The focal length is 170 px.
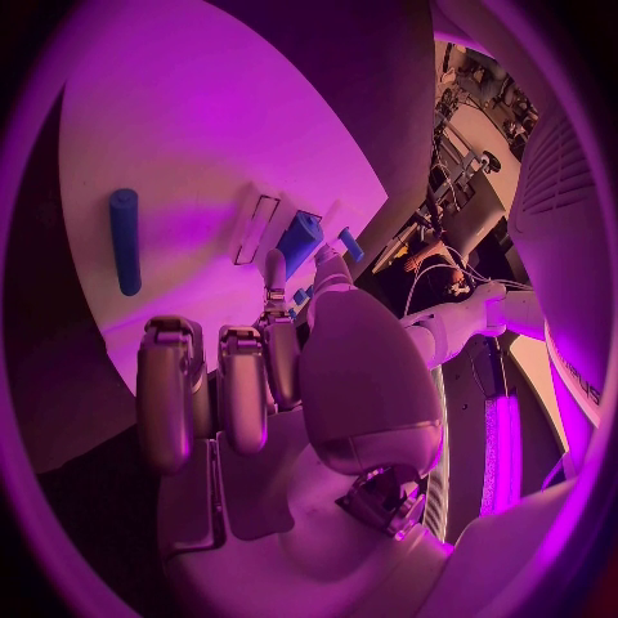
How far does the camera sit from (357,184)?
19.0 centimetres

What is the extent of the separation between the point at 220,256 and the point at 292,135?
3.73 inches

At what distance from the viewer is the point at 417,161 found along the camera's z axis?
9.78 inches

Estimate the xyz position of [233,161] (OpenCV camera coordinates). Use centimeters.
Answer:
(-4.2, -7.0, 8.4)

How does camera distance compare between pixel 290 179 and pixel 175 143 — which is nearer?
pixel 175 143

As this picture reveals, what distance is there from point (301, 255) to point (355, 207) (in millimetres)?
139

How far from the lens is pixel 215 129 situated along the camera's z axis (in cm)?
6.3

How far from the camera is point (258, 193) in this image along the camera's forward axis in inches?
4.07

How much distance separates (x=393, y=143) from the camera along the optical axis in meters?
0.168

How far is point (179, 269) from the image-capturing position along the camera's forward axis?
110 millimetres

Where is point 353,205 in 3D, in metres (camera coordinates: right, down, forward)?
(0.069, -0.115, 0.221)

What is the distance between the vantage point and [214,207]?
3.85 inches

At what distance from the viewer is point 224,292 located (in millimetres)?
174

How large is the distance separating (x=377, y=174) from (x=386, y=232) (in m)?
0.337

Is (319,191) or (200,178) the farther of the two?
(319,191)

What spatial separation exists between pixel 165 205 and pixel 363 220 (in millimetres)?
295
